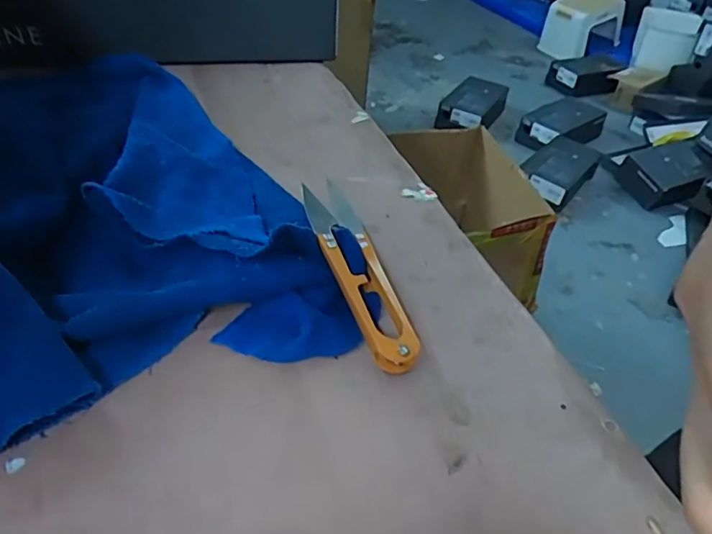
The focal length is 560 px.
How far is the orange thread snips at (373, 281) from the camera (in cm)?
24.2
